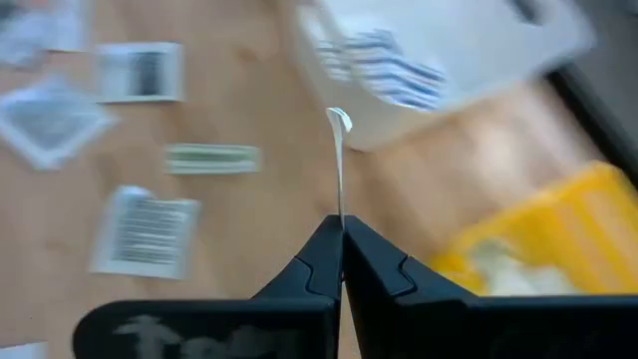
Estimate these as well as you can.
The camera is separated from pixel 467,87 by twenty-nine centimetres.
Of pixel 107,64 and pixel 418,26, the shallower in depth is pixel 107,64.
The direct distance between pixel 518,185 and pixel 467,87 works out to ten centimetres.
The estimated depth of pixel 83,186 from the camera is twenty centimetres.
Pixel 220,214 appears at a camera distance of twenty-two centimetres.
